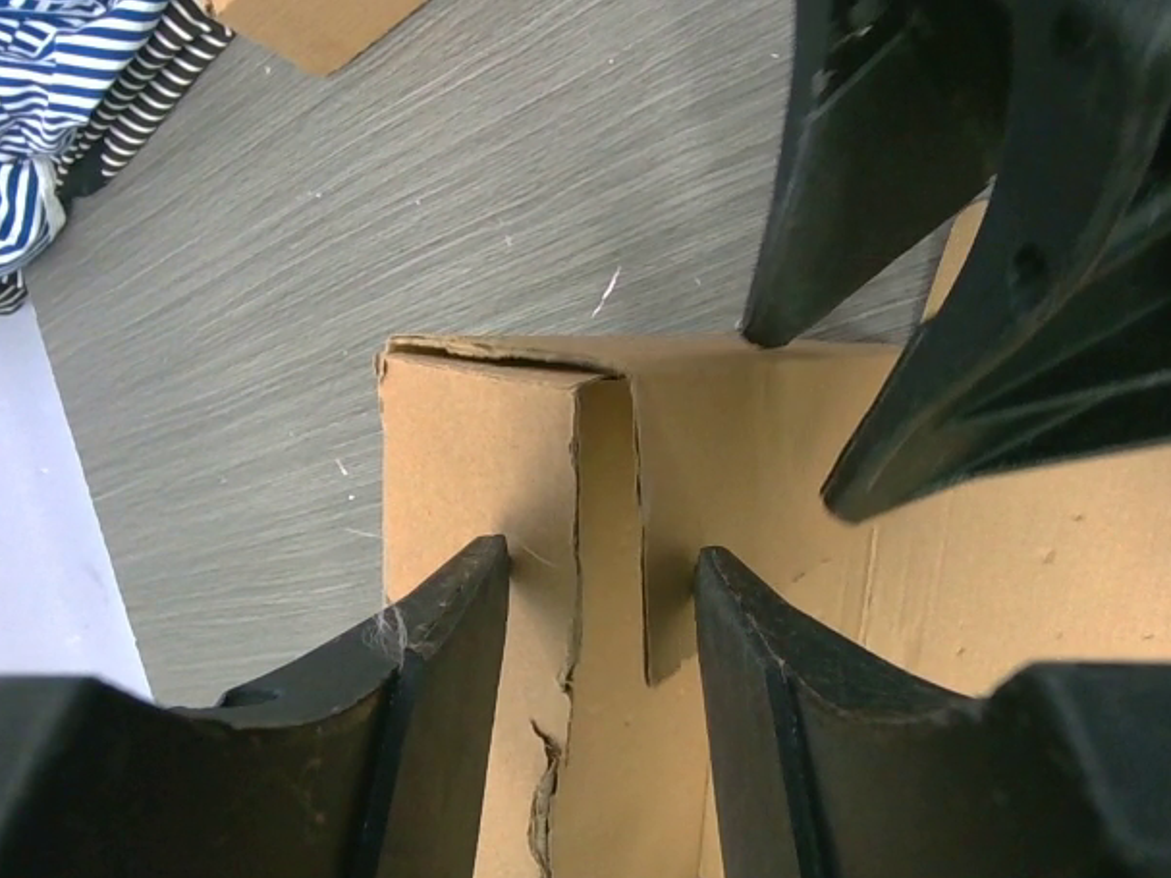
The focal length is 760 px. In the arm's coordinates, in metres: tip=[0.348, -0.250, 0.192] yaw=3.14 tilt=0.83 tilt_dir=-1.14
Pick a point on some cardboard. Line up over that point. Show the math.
Cardboard: pixel (319, 33)
Where the gripper would land: (593, 549)
Offset right in the picture ≈ -0.213 m
Offset up in the picture ≈ 0.184 m
Picture right, in the arm's axes = (cos(yaw), sin(yaw)) = (cos(3.14), sin(3.14)) = (-1.000, 0.002)
Picture up, in the arm's axes = (-sin(yaw), cos(yaw)) = (-0.002, -1.000)
Move = offset right × picture right + offset up × picture up = -0.213 × (-1.000, 0.002) + 0.184 × (-0.002, -1.000) = (0.213, -0.184) m
New position = tip + move = (0.348, -0.250) + (0.213, -0.184) = (0.561, -0.434) m
Length of the move = √(0.213² + (-0.184)²) = 0.281 m
Already lined up (within 0.02 m)? 0.281 ≥ 0.02, so no
